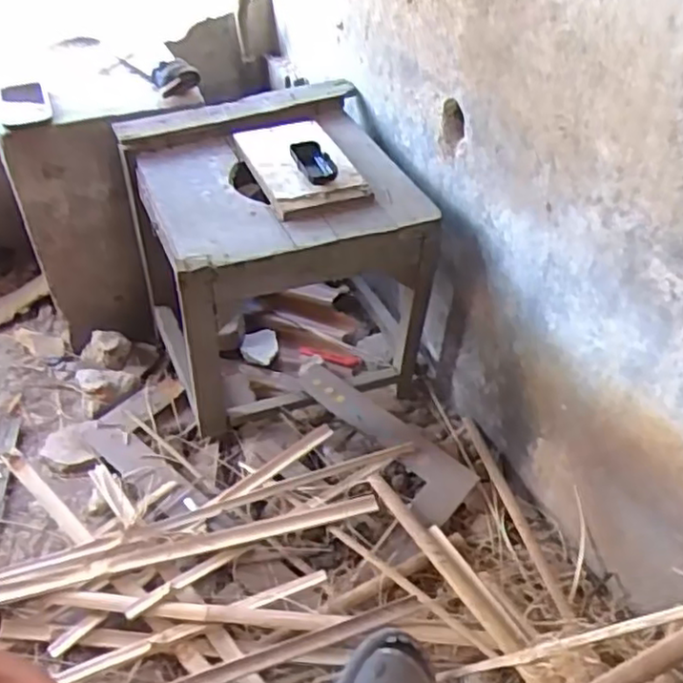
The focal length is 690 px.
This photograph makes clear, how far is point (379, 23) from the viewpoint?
3.909 feet

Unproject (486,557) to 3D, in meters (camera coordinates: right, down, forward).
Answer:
(0.234, 0.347, 1.113)

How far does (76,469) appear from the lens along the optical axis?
121.4cm

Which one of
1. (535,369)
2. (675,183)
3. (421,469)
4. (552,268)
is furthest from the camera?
(421,469)

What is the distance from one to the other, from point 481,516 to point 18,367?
3.129 ft

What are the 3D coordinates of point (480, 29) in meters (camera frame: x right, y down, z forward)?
(0.198, -0.445, 0.987)

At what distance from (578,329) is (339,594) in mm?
535

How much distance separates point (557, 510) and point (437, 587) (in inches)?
9.65

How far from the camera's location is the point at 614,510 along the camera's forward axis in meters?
1.025

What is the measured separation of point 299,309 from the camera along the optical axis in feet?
5.002

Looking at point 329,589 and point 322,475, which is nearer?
point 329,589

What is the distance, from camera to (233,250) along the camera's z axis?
40.77 inches

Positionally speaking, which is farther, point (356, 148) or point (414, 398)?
point (414, 398)

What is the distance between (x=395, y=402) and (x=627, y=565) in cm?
55.1

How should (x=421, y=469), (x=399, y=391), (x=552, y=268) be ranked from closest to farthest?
1. (x=552, y=268)
2. (x=421, y=469)
3. (x=399, y=391)

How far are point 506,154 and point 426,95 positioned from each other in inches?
8.96

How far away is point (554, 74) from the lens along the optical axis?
2.830 feet

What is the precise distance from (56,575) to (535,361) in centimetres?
78.6

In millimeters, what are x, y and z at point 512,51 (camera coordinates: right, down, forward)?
(236, -398, 952)

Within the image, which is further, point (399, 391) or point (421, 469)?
point (399, 391)

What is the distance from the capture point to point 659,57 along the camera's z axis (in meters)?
0.722

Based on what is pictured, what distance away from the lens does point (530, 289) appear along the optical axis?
103.5 cm

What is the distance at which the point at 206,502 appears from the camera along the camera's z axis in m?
1.169
